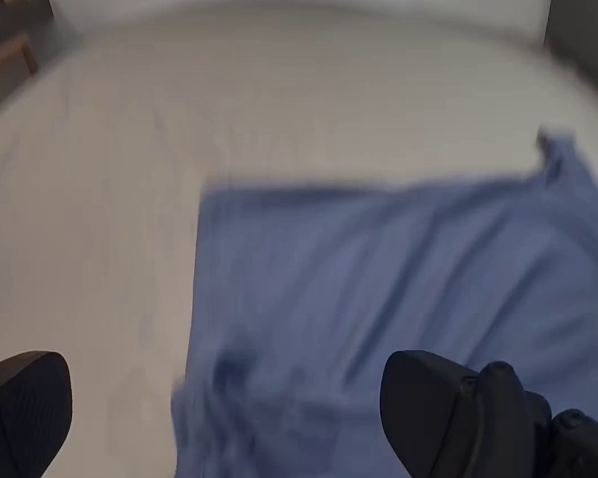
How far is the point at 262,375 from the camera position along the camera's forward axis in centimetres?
24.7

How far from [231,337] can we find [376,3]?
1.310 metres

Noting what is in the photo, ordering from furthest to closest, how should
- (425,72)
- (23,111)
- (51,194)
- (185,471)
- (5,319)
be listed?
(425,72) → (23,111) → (51,194) → (5,319) → (185,471)

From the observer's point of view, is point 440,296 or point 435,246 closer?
point 440,296

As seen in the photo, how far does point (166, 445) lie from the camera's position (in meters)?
0.198

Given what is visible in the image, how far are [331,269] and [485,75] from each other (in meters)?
0.842

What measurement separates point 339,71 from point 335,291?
54.2 cm

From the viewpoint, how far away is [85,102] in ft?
1.692

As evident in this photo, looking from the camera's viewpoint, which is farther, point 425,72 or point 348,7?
point 348,7

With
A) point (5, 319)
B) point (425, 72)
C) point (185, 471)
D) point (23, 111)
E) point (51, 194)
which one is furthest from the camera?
point (425, 72)

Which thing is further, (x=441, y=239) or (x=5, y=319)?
(x=441, y=239)

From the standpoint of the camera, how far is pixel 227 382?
23.9cm

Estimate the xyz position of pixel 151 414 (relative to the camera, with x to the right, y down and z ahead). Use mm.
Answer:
(-109, 144, 211)

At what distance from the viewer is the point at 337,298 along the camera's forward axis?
30.0 cm

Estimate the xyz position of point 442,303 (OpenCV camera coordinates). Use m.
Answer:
(0.147, 0.066, 0.304)

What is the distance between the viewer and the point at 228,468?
0.196 metres

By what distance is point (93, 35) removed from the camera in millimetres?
974

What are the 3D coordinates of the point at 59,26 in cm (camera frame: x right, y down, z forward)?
(-100.9, -94.0, 89.7)

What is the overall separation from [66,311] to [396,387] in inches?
11.79

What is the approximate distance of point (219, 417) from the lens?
22.0cm

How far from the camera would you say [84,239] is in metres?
0.306

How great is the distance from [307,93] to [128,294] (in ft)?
1.554

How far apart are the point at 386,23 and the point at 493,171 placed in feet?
2.938
